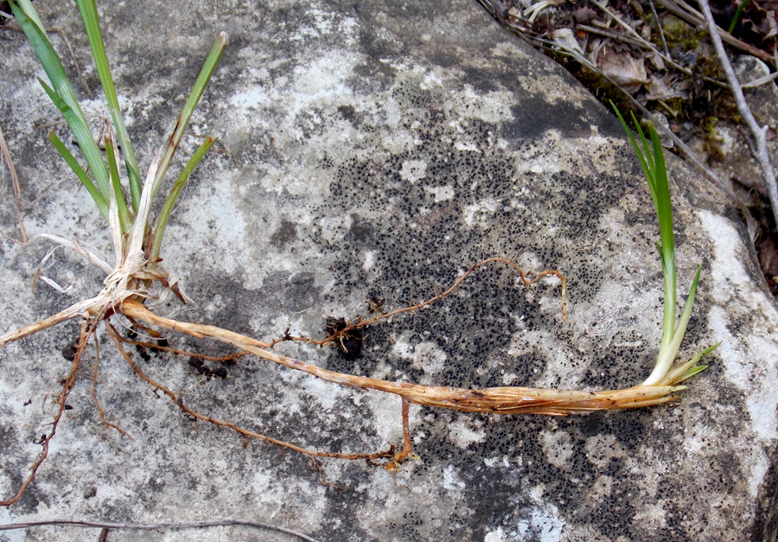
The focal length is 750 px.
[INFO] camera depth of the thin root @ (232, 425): 19.0 centimeters
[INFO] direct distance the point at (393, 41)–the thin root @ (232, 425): 11.5 centimeters
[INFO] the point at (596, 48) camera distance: 23.8 centimeters
